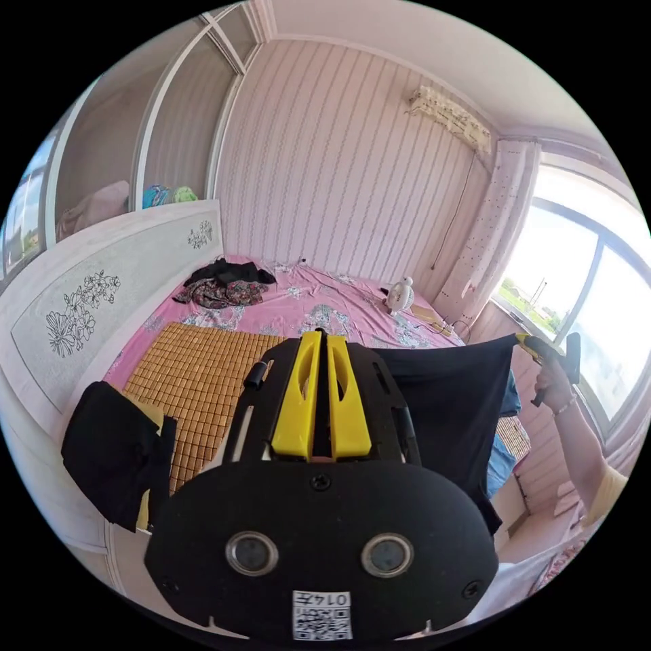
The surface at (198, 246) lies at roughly 117 cm from the camera.
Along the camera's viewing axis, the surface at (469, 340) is 174 cm out.
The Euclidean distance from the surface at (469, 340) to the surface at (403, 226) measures 140 cm.
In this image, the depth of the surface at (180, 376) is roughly 60 cm.
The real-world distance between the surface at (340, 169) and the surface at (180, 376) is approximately 186 cm.
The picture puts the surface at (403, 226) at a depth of 169 cm.
